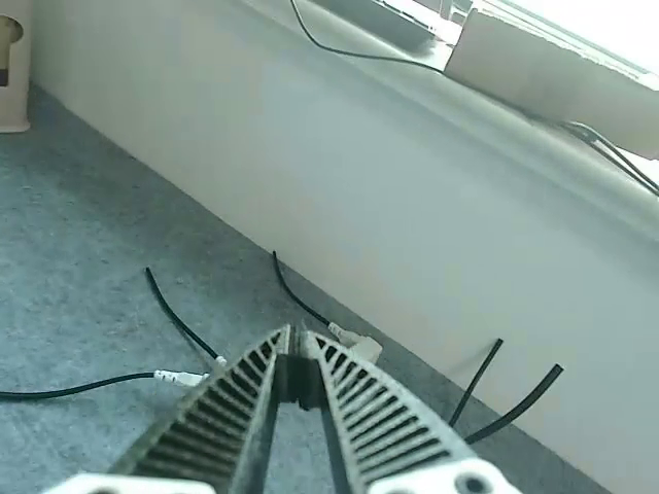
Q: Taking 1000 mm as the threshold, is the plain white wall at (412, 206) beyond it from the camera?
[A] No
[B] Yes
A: A
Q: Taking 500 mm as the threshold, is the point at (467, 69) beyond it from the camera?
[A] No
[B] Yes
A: A
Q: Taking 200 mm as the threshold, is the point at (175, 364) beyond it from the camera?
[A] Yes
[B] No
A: A
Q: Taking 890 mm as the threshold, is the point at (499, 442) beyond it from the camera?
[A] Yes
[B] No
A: B
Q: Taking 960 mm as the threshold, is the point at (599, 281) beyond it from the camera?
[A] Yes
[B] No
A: B
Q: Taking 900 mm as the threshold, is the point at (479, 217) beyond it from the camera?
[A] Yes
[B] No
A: B
